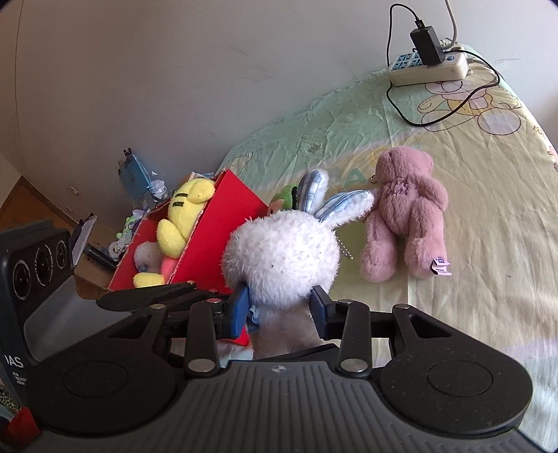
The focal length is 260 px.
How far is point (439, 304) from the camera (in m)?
0.188
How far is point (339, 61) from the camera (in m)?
0.531
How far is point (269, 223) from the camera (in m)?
0.147
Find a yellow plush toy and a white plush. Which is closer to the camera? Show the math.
Yellow plush toy: at (188, 200), depth ≈ 29.4 cm
White plush: at (283, 253), depth ≈ 13.3 cm
Compare the depths: 13.3 < 29.4
Closer: white plush
